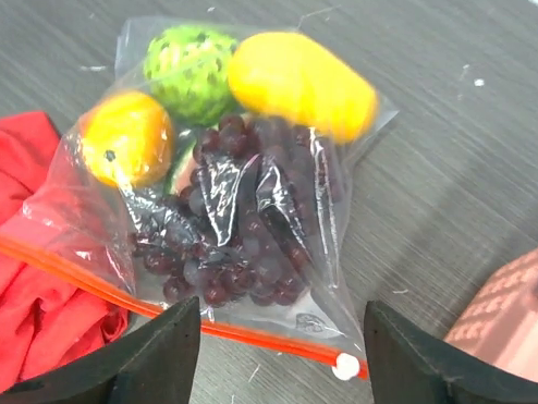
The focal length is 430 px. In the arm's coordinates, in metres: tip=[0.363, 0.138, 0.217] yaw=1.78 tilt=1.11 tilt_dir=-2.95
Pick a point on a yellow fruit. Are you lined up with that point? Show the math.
Yellow fruit: at (126, 134)
Where the gripper would land if it went straight down: (277, 332)
Gap right in the image ≈ -0.094 m
Gap up in the image ≈ 0.117 m
Image right, in the arm's axes = (cos(yaw), sin(yaw)) = (cos(1.78), sin(1.78)) = (-0.208, 0.978)
Image up, in the arm's axes = (-sin(yaw), cos(yaw)) = (-0.978, -0.208)
Move = gap right × image right + gap up × image up = -0.094 × (-0.208, 0.978) + 0.117 × (-0.978, -0.208) = (-0.095, -0.116) m
New position = tip + move = (0.363, 0.138) + (-0.095, -0.116) = (0.268, 0.022) m
Distance to move = √((-0.095)² + (-0.116)²) = 0.150 m
Lined up (within 0.02 m)? 0.150 ≥ 0.02, so no
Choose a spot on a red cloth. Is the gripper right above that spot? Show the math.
Red cloth: at (17, 322)
Where the gripper would land if it went straight down: (277, 332)
Gap right in the image ≈ -0.172 m
Gap up in the image ≈ 0.006 m
Image right, in the arm's axes = (cos(yaw), sin(yaw)) = (cos(1.78), sin(1.78)) = (-0.208, 0.978)
Image up, in the arm's axes = (-sin(yaw), cos(yaw)) = (-0.978, -0.208)
Move = gap right × image right + gap up × image up = -0.172 × (-0.208, 0.978) + 0.006 × (-0.978, -0.208) = (0.030, -0.169) m
New position = tip + move = (0.363, 0.138) + (0.030, -0.169) = (0.393, -0.031) m
Distance to move = √(0.030² + (-0.169)²) = 0.172 m
Lined up (within 0.02 m)? 0.172 ≥ 0.02, so no
